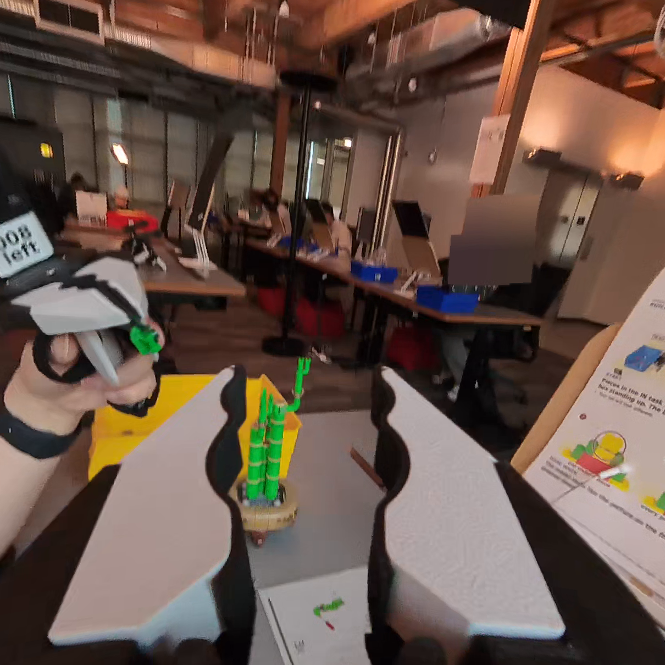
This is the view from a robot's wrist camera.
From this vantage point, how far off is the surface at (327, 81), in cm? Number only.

326.0

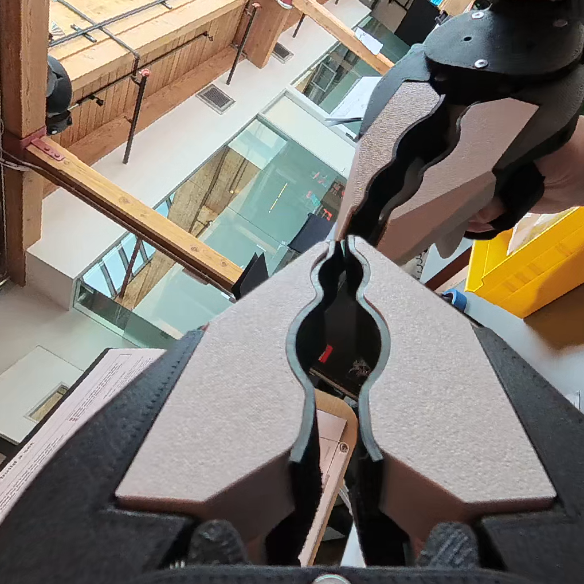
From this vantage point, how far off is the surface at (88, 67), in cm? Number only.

412.9

